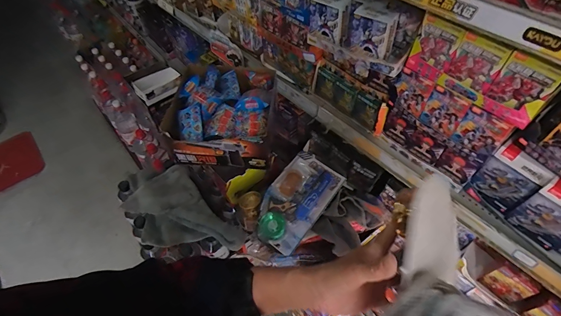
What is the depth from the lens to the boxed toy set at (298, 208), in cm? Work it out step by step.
Edges: (326, 165), (268, 243)
Actual size across the line of sight ≈ 22.0 cm
Apparent size = √((326 − 268)² + (243 − 165)²) = 97 px
Focal length ≈ 310 px
Depth = focal length × actual size ÷ apparent size = 310 × 22.0 ÷ 97 = 70.3 cm
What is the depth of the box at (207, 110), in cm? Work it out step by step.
Edges: (160, 124), (267, 124)
Actual size across the line of sight ≈ 26.3 cm
Apparent size = 267 − 160 = 107 px
Depth = focal length × actual size ÷ apparent size = 310 × 26.3 ÷ 107 = 76.2 cm
